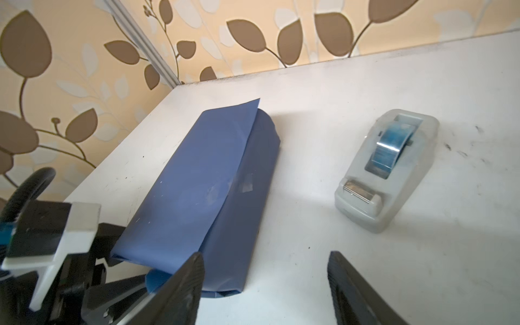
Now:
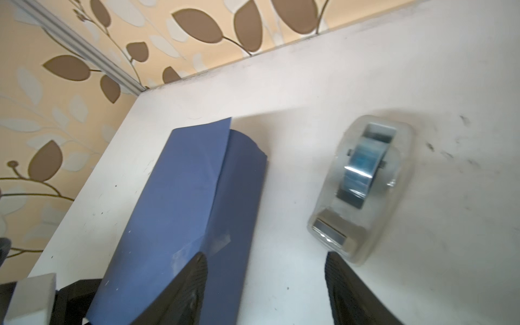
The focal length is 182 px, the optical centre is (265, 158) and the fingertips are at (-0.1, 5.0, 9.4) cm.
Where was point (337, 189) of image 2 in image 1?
[366, 162]
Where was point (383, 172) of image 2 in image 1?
[409, 149]
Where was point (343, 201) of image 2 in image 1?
[370, 172]
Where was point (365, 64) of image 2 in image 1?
[391, 83]
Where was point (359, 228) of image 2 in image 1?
[384, 194]
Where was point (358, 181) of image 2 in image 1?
[387, 155]
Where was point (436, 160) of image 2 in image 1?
[452, 156]
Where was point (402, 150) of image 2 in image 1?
[427, 133]
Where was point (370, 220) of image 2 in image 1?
[394, 188]
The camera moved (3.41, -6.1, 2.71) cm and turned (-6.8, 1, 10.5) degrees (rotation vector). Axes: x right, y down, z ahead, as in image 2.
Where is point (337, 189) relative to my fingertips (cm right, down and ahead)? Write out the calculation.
Same point in image 1: (366, 162)
Lens distortion: small
Corrected for the turn = (366, 162) rotated by (6.8, -1, -10.5) degrees = (360, 122)
Disparity in y = 122 - 189 = -67 px
Pixels from centre = 122 - 158 = -36 px
Depth = (focal length * move down - pixels from centre * move ahead) / disparity = (182 * (-6.1) - (-36) * 2.71) / (-67) = (-1110.2 - (-97.56)) / (-67) = -1012.64 / (-67) = 15.1 cm
Right of the camera ≈ 5.9 cm
Down from the camera ≈ 2.4 cm
From the fingertips = (right, down, depth) - fingertips = (5.9, 2.4, 15.1) - (-0.1, 5.0, 9.4) = (6.0, -2.6, 5.7) cm
Would closing now pinch that exact spot? no
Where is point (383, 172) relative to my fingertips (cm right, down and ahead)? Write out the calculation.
Same point in image 1: (409, 149)
Lens distortion: small
Corrected for the turn = (409, 149) rotated by (6.8, -1, -10.5) degrees = (401, 101)
Disparity in y = 101 - 172 = -71 px
Pixels from centre = 101 - 158 = -57 px
Depth = (focal length * move down - pixels from centre * move ahead) / disparity = (182 * (-6.1) - (-57) * 2.71) / (-71) = (-1110.2 - (-154.47)) / (-71) = -955.73 / (-71) = 13.5 cm
Right of the camera = (x - centre x) * depth / focal length = (383 - 265) * 13.5 / 182 = 8.8 cm
Down from the camera = (y - centre y) * depth / focal length = (172 - 158) * 13.5 / 182 = 1.0 cm
From the fingertips = (right, down, depth) - fingertips = (8.8, 1.0, 13.5) - (-0.1, 5.0, 9.4) = (8.9, -4.0, 4.1) cm
Would closing now pinch that exact spot? no
